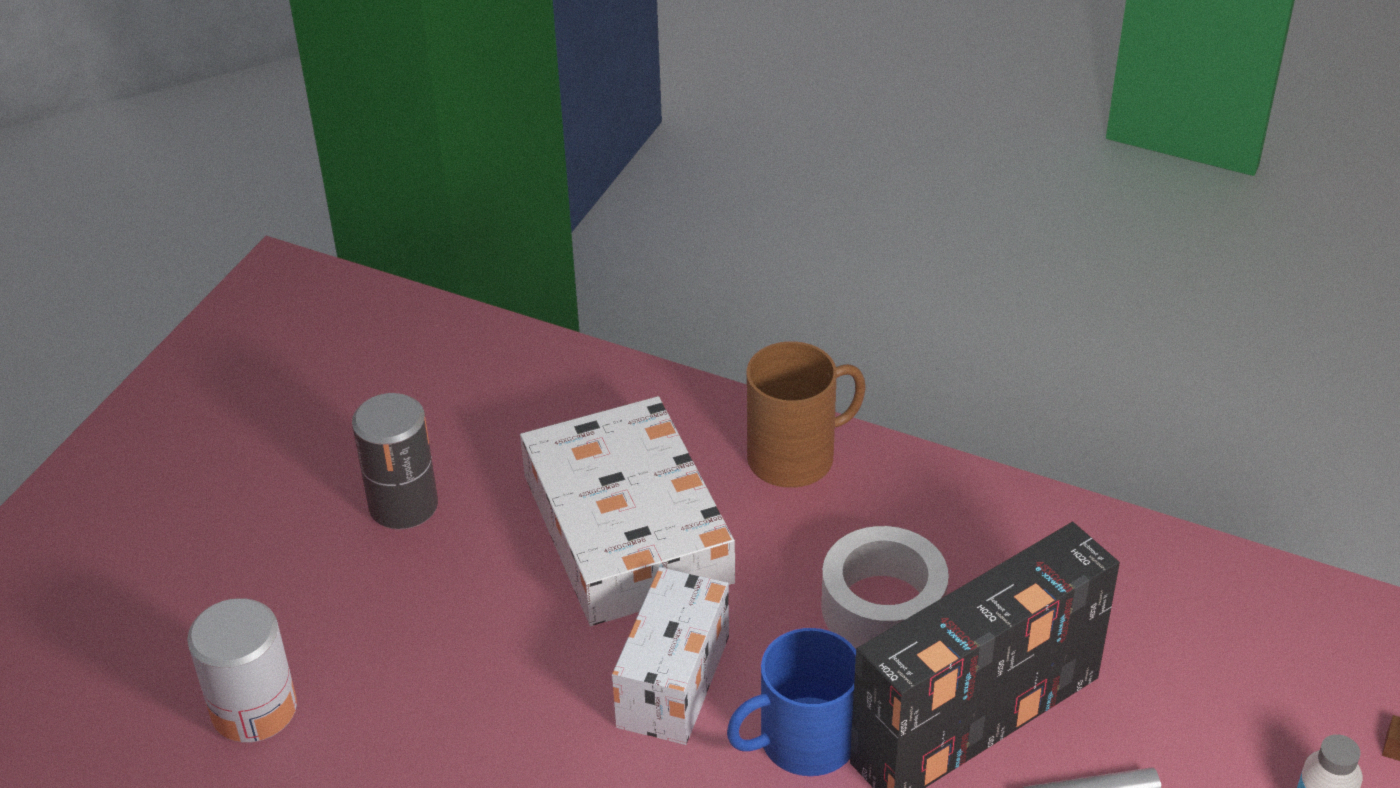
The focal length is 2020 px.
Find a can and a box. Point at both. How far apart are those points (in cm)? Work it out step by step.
Can: at (242, 670), depth ≈ 165.6 cm
Box: at (624, 506), depth ≈ 183.5 cm
Difference across the image ≈ 33.1 cm
Depth difference = 183.5 − 165.6 = 17.9 cm
Distance = √(difference across the image² + depth difference²) = √(33.1² + 17.9²) = 37.6 cm
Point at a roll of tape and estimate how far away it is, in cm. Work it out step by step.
Location: (878, 560)
Edges: (822, 608), (932, 544)
Size in pixels = √((932 − 822)² + (608 − 544)²) = 127 px
Physical size ≈ 11.7 cm
Distance = focal length × physical size / size in pixels = 2020 × 11.7 / 127 = 186.1 cm
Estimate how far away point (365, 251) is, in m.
2.86
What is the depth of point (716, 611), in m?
1.72
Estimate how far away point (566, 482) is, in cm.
185.8
